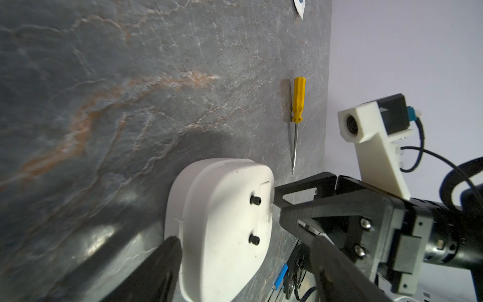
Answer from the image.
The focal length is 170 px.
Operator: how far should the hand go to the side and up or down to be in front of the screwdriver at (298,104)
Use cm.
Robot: 8.9 to the right, then 2.4 up
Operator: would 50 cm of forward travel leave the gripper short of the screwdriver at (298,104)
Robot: no
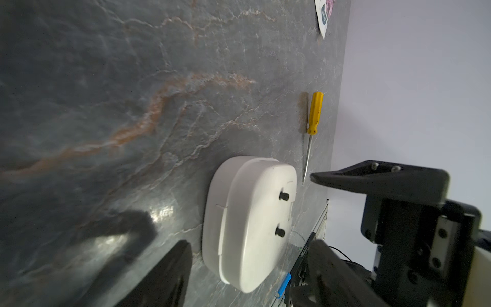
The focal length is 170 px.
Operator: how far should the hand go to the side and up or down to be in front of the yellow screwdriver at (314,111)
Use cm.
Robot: 11.4 to the right, then 1.2 up
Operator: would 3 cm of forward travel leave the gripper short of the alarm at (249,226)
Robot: no
